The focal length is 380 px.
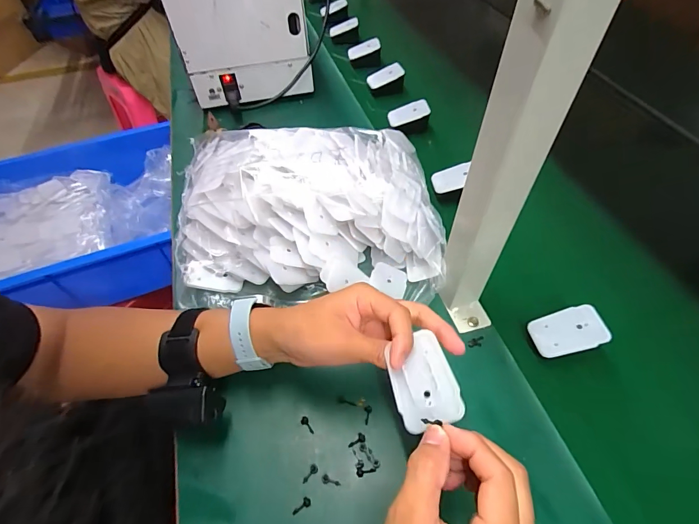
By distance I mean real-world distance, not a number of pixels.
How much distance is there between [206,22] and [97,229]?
0.454m

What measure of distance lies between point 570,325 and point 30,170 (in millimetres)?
1146

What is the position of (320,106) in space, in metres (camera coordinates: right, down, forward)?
(-0.056, -0.300, 0.730)

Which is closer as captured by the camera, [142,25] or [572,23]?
[572,23]

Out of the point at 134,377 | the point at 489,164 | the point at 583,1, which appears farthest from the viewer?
the point at 134,377

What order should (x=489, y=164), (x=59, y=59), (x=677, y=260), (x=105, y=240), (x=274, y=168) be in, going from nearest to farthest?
(x=489, y=164)
(x=274, y=168)
(x=677, y=260)
(x=105, y=240)
(x=59, y=59)

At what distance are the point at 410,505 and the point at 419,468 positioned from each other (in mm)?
20

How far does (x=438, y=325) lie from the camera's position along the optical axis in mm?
322

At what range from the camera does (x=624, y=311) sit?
0.582 metres

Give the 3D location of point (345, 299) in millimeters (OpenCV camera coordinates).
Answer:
(-3, 32, 320)

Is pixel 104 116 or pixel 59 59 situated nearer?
pixel 59 59

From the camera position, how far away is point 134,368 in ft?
1.195

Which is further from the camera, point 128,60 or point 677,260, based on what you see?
point 128,60

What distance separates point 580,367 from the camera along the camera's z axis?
0.594m

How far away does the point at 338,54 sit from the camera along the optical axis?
0.903 metres

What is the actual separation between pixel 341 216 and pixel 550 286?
42.4cm

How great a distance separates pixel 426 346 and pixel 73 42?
1.644 meters

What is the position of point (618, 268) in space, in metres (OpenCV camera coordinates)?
(0.420, 0.010, 0.589)

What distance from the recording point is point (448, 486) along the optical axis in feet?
0.838

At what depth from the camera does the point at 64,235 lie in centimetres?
75.7

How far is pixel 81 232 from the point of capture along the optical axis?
764 mm

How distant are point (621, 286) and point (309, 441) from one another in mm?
529

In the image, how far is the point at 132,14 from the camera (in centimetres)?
119.6
